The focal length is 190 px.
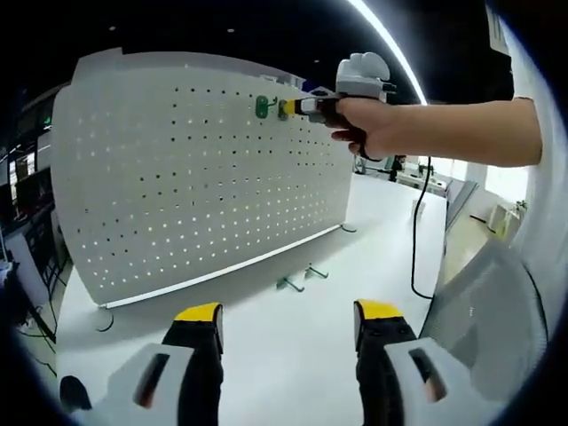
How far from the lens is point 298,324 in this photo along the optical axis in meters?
0.254

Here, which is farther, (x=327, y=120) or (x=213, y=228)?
(x=213, y=228)

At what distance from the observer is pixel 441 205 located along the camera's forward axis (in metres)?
1.062

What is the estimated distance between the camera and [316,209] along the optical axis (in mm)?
497

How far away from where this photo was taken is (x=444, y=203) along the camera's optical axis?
112.8 cm

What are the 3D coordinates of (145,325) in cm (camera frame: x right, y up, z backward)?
(-22.4, -17.1, -19.7)

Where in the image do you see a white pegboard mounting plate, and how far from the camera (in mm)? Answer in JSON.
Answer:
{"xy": [195, 177], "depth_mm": 263}

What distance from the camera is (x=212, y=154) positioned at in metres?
0.270

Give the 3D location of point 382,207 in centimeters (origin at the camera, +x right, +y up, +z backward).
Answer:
(48.0, 5.0, -86.3)

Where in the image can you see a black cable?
(414, 237)

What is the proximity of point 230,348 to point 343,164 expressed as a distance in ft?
1.702

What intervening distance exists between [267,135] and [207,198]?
6.22 inches

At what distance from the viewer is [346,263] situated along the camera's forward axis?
1.366 ft

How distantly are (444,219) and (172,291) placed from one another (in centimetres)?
117.8

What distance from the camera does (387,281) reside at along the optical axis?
347mm

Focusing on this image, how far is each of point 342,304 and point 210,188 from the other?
11.73 inches

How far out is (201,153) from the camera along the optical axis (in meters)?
0.257

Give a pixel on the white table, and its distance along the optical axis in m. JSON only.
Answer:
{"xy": [293, 355], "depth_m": 0.201}

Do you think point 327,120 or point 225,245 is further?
point 225,245

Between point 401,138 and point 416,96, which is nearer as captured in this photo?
point 401,138
